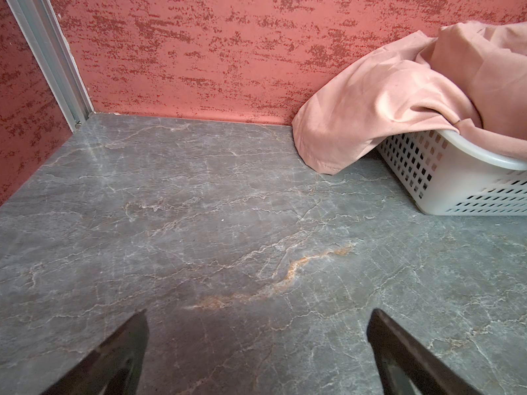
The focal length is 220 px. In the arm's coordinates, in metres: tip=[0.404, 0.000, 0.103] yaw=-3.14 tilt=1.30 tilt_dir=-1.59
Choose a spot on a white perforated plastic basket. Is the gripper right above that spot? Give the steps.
White perforated plastic basket: pixel (457, 178)
Spot straight below the gripper: (244, 378)
Offset right in the image: about 0.213 m
Offset up in the image: about 0.146 m
Image right, in the arm's axes = (cos(yaw), sin(yaw)) = (cos(-3.14), sin(-3.14)) = (-1.000, -0.002)
Image up, in the arm's axes = (-sin(yaw), cos(yaw)) = (0.002, -1.000)
Move = offset right * image right + offset up * image up = 0.213 * (-1.000, -0.002) + 0.146 * (0.002, -1.000) = (-0.213, -0.146) m
New position = tip + move = (0.404, 0.000) + (-0.213, -0.146) = (0.191, -0.146) m
Length of the move = sqrt((-0.213)^2 + (-0.146)^2) = 0.258 m
Lined up (within 0.02 m)? 0.258 >= 0.02, so no
